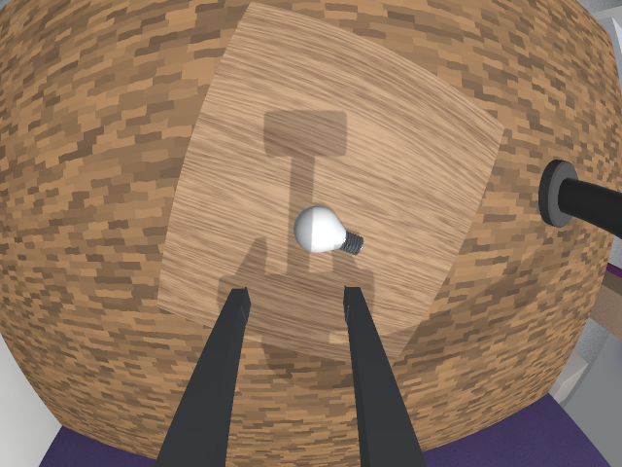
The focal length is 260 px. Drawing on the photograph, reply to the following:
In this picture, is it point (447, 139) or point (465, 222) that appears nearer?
point (447, 139)

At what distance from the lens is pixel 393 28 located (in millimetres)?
181

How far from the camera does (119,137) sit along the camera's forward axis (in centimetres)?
18.8

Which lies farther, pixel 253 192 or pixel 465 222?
pixel 465 222

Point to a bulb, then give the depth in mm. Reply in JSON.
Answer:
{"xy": [324, 232], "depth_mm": 191}

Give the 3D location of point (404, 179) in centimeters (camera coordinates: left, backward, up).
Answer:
(-8.5, -22.2, 4.9)

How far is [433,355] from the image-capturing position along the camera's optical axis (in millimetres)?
291

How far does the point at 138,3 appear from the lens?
0.483 feet

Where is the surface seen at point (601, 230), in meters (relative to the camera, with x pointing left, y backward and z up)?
(-0.552, -0.275, 0.006)

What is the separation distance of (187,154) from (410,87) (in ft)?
0.677

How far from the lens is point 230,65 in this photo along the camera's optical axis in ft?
0.598

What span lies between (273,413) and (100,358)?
26.1cm

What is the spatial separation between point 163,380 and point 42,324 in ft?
0.776

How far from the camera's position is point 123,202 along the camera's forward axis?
0.676ft

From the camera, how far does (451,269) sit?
0.254 m

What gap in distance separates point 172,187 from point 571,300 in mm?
653

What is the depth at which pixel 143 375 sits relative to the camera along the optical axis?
0.267 meters
